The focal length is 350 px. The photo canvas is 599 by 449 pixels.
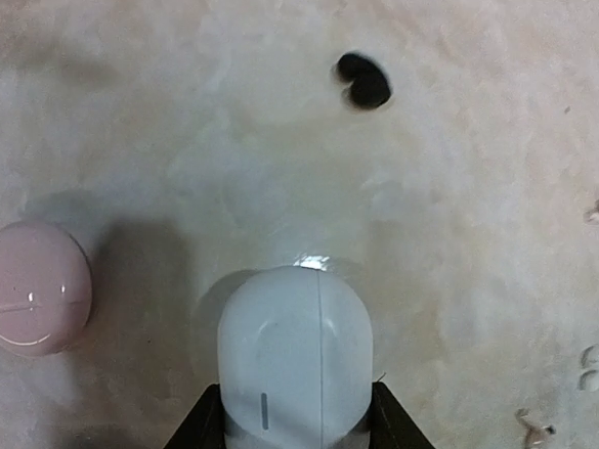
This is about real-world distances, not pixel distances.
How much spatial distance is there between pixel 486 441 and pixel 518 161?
0.15 meters

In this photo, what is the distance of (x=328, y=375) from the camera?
7.5 cm

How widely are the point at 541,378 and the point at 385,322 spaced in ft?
0.35

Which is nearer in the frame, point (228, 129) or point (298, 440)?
point (298, 440)

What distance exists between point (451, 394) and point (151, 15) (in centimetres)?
22.1

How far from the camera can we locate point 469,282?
142mm

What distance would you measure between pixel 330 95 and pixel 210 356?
11.5cm

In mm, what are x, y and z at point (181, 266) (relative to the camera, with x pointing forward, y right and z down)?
(121, -43, 15)

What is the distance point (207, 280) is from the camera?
0.401 ft

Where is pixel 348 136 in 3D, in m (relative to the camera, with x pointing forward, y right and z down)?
(0.141, 0.020, -0.036)

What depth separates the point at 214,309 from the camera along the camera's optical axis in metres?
0.12

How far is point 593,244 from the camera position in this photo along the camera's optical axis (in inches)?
6.51

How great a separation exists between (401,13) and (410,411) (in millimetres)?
196

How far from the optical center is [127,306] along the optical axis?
115mm

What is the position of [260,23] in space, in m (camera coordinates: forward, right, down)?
(0.142, -0.018, -0.093)

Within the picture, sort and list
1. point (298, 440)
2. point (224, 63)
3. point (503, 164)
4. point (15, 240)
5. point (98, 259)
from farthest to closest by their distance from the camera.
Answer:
point (503, 164) > point (224, 63) > point (98, 259) > point (15, 240) > point (298, 440)

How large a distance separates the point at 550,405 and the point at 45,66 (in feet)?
1.03

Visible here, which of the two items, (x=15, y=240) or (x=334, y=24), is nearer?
(x=15, y=240)

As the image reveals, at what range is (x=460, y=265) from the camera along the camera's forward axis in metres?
0.14

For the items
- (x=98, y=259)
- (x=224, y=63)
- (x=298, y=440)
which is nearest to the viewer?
(x=298, y=440)

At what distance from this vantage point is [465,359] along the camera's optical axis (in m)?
0.14

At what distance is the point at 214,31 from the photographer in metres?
0.14

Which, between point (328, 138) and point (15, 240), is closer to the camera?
point (15, 240)
